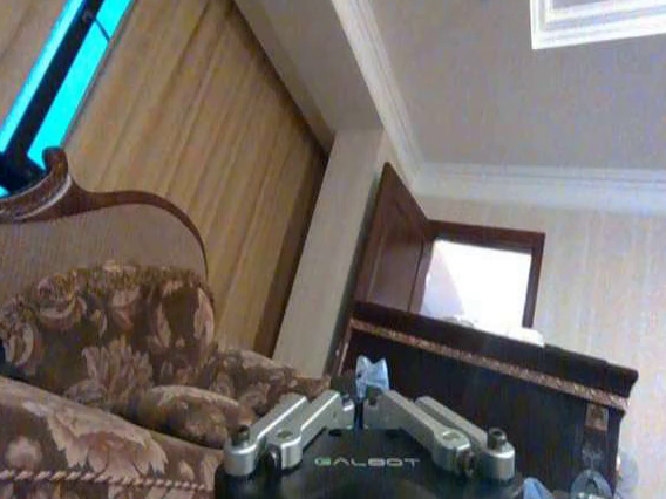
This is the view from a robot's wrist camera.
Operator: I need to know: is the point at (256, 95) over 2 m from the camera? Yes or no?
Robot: yes
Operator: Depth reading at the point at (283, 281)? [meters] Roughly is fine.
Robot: approx. 3.6 m
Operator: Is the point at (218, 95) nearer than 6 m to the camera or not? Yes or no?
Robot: yes
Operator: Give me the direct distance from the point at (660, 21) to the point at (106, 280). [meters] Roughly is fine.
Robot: approx. 2.8 m
